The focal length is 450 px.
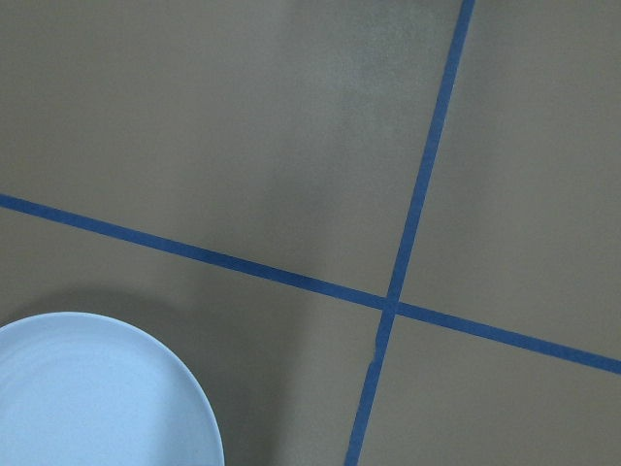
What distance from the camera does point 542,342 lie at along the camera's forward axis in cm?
34.1

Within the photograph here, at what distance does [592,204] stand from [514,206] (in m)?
0.060

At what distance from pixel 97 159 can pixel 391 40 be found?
0.257m

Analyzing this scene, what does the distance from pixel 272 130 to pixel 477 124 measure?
16.4cm

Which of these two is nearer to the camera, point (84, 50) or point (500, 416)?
point (500, 416)

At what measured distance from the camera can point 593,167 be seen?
352mm

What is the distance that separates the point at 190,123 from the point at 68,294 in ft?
0.544

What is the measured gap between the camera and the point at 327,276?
349 millimetres

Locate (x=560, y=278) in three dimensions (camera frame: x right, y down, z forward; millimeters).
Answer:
(191, 36, 345)

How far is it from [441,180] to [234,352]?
21.0 centimetres

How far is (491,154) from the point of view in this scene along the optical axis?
355mm

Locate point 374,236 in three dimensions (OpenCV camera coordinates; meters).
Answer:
(0.049, 0.004, 0.351)

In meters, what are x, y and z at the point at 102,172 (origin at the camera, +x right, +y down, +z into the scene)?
(-0.168, -0.047, 0.360)

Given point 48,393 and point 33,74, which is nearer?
point 48,393

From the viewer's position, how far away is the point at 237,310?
0.348 m

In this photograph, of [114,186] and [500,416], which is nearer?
[500,416]

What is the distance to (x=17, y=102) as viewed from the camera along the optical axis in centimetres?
36.7

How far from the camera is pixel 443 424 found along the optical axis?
33.7cm

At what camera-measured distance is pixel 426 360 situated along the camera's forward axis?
0.341m

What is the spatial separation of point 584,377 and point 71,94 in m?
0.461

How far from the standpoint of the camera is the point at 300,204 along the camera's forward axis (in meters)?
0.354
